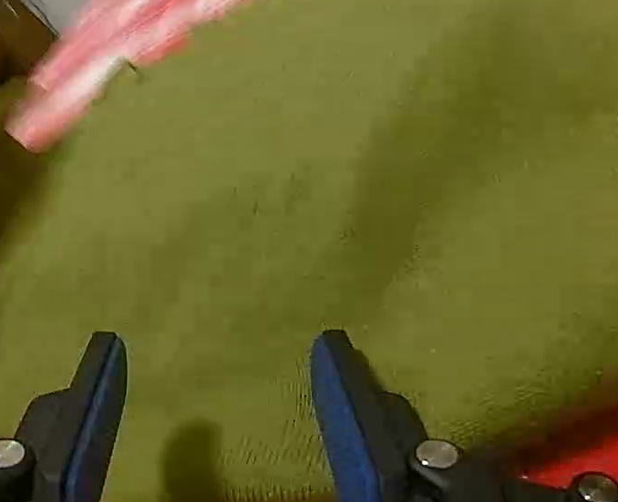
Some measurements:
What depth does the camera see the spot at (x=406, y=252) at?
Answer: around 13.6 cm
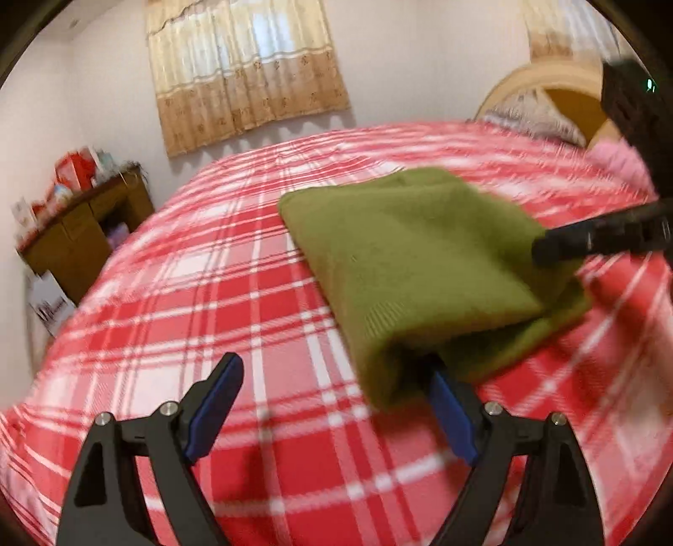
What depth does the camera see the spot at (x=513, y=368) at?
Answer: around 12.3 cm
